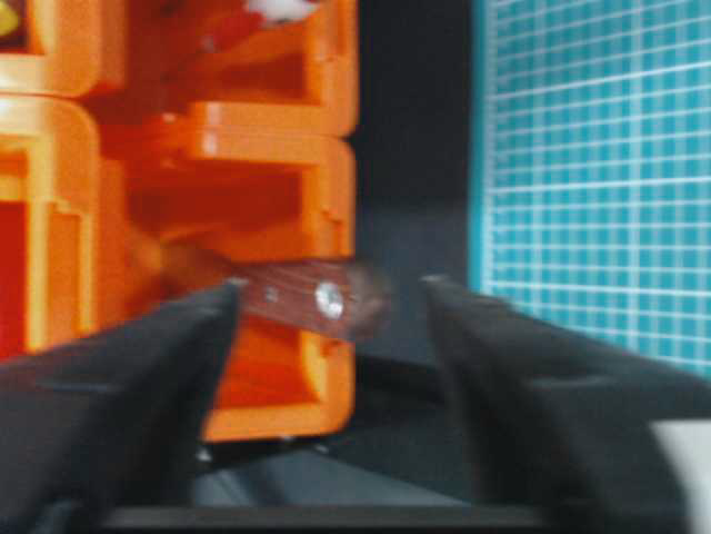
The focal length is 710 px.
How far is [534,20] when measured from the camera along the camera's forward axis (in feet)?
1.18

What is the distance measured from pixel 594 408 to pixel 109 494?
0.207ft

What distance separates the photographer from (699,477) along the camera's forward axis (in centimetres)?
9.0

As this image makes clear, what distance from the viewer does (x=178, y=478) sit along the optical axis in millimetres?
125

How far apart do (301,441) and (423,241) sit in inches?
6.41

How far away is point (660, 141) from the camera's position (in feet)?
1.04

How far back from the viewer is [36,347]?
188 millimetres

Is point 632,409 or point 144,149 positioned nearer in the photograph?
point 632,409

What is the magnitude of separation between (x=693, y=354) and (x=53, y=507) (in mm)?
290

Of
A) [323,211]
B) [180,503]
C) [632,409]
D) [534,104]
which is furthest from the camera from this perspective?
[534,104]

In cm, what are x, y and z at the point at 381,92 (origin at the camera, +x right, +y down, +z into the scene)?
(2.4, -10.4, 43.5)

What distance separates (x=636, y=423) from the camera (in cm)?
9.1

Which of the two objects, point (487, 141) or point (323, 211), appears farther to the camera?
point (487, 141)

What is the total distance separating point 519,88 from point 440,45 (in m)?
0.06

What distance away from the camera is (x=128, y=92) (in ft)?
1.24

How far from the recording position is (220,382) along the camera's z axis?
15.5 centimetres

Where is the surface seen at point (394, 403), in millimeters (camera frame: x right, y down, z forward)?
(31, 84, 424)

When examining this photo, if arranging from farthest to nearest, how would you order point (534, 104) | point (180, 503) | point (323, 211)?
1. point (534, 104)
2. point (323, 211)
3. point (180, 503)

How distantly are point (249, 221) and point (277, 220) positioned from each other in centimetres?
2.4

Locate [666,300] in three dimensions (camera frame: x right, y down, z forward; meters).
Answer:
(0.144, 0.017, 0.314)

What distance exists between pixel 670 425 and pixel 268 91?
0.26m

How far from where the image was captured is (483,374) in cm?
12.3

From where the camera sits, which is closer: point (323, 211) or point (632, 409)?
point (632, 409)
